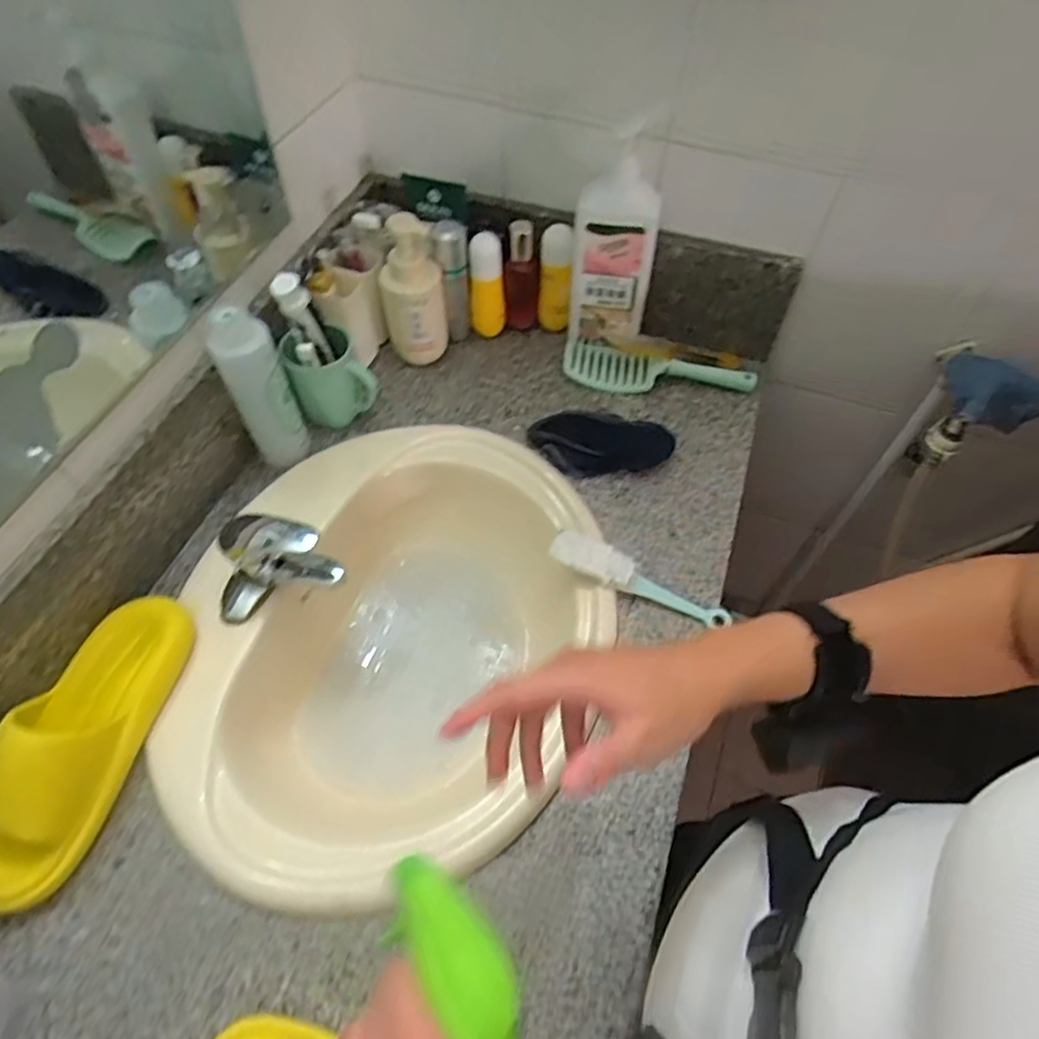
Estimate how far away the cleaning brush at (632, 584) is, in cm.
72.1
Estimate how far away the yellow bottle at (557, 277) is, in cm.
90.3
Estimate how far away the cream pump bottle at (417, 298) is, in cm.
84.8
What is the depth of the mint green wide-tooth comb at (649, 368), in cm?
89.0
